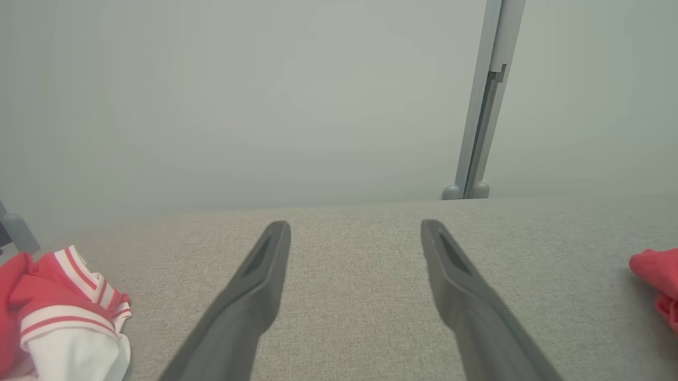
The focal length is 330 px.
Report the point-to-point distance between pixel 52,226 and pixel 27,367. In centimetres, please.
Answer:
65.5cm.
Does pixel 52,226 or pixel 605,13 sit farther from the camera?
Answer:
Pixel 52,226.
Is pixel 27,367 less than 36cm from the camera?
Answer:
Yes.
Give the depth of pixel 29,120 relative to the camera. In centimetres, please.
Answer:
61.6cm.
From the camera, how far is pixel 192,110 (centimetres)?
Answer:
63.7cm.
Quick one: pixel 246,232 nearer the lens than pixel 304,320?
Answer:
No.
Calculate the distance from pixel 605,13 to pixel 29,120. In centimetres, please.
Answer:
109.4cm.
